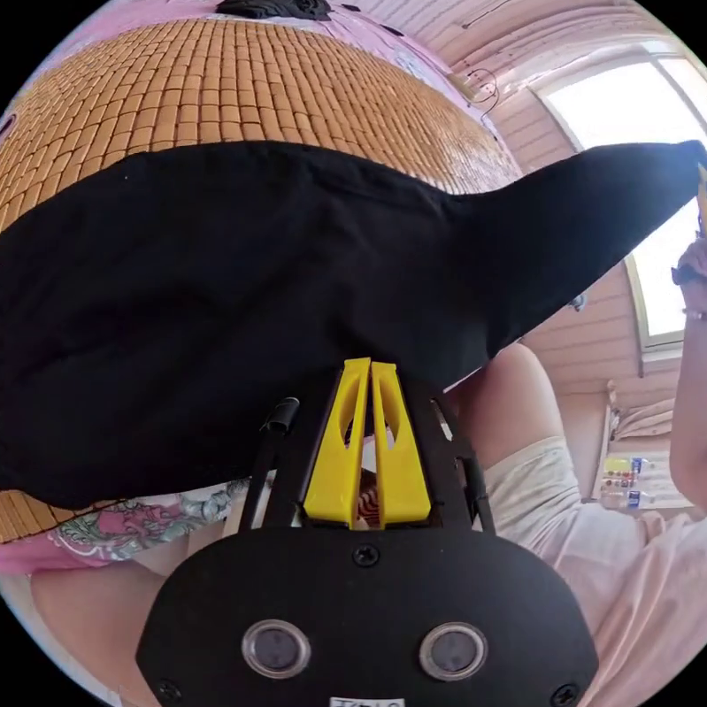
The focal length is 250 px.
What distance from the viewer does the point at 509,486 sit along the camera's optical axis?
23.4 cm

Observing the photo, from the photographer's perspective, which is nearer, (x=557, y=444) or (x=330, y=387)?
(x=330, y=387)

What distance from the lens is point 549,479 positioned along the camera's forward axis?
0.224 metres

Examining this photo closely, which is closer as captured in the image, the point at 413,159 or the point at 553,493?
the point at 553,493

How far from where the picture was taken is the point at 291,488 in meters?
0.064

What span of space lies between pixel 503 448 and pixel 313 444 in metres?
0.316

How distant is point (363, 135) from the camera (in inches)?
11.20

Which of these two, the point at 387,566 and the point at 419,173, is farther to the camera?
the point at 419,173

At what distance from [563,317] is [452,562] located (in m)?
1.810

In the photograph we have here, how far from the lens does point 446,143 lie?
42.4cm

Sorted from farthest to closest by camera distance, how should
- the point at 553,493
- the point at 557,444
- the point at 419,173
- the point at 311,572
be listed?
the point at 419,173 > the point at 557,444 > the point at 553,493 > the point at 311,572

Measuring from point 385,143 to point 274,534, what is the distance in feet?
1.498

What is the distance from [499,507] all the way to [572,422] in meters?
1.597

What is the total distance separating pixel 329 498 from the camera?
0.062 meters

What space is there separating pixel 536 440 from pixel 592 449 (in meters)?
1.390

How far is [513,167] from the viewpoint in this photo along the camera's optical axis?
2.551ft

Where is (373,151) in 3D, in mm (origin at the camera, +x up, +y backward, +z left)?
(288, -287, -23)

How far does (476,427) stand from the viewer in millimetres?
339

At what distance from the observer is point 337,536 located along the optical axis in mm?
48

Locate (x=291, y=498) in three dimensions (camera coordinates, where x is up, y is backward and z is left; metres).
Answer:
(-0.040, -0.062, 0.018)

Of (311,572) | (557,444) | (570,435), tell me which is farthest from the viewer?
(570,435)

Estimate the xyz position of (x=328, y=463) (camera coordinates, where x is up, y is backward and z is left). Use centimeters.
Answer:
(-3.4, -7.2, 0.8)

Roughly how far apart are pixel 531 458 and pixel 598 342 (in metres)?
1.552
